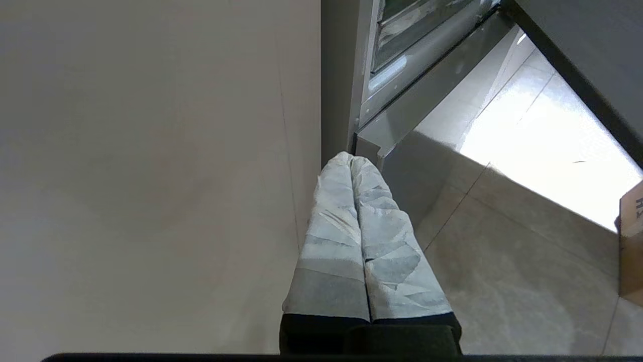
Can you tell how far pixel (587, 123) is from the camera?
Pixel (587, 123) sits about 136.4 centimetres away.
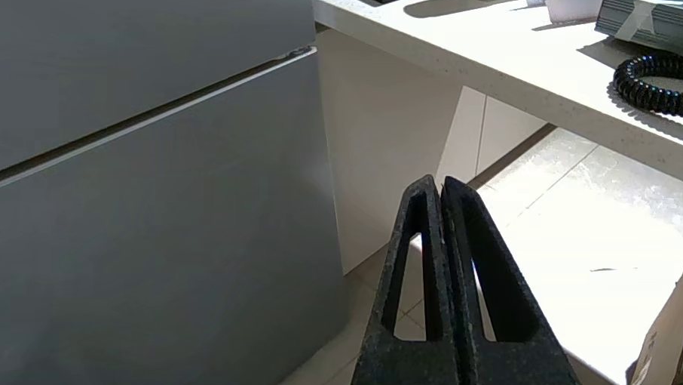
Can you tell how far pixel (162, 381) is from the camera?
Pixel (162, 381) sits about 77.6 centimetres away.
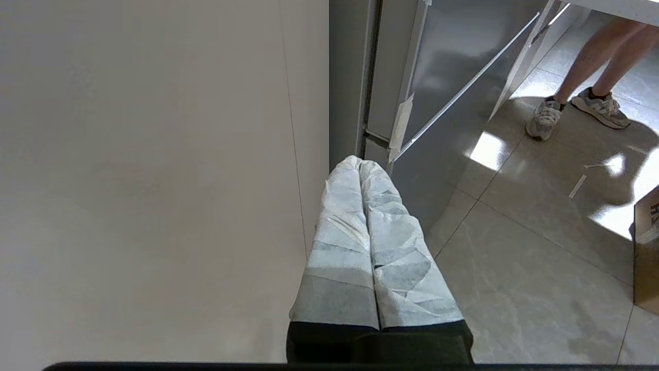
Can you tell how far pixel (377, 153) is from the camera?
Pixel (377, 153) sits about 54.9 centimetres away.
